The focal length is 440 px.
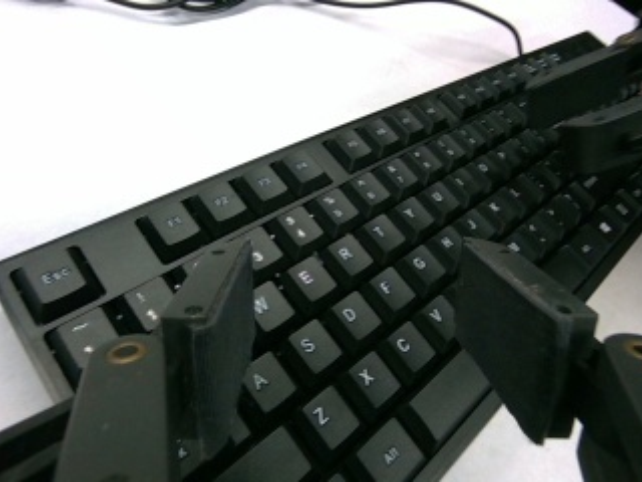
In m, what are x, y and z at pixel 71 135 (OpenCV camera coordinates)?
(-0.103, -0.044, 0.179)

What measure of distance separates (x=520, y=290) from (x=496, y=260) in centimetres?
1.2

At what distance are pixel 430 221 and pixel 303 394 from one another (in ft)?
0.289

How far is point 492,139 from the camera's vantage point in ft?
0.740

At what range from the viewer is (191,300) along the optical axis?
7.4 centimetres

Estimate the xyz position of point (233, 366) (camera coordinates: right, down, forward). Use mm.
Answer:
(-17, 24, 85)

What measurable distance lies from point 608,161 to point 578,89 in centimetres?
4.2

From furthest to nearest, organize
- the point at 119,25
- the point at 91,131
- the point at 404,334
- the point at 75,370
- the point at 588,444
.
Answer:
the point at 119,25
the point at 91,131
the point at 404,334
the point at 75,370
the point at 588,444

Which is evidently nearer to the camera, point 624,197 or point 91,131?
point 91,131

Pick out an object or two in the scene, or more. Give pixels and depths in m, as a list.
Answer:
- letter keys (354, 316): 0.147 m

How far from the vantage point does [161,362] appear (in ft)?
0.211

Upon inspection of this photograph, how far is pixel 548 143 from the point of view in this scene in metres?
0.240

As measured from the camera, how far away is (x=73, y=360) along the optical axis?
11.5cm

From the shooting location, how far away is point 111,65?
0.683 ft

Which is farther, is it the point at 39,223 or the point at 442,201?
the point at 442,201

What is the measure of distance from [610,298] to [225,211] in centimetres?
19.5

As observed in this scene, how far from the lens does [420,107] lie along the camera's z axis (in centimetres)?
22.1

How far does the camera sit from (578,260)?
0.650ft
